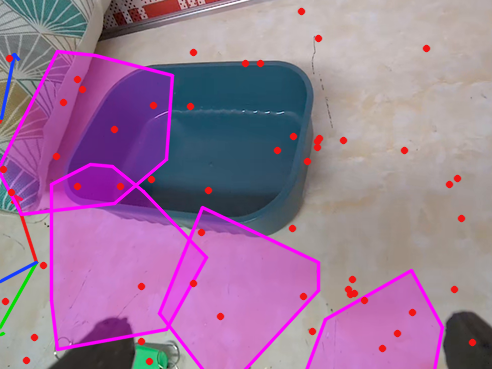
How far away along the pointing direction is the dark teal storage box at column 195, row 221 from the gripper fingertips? The gripper's remaining advance to be level with the dark teal storage box at column 195, row 221 is 15.8 centimetres.
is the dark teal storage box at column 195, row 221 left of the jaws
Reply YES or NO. YES
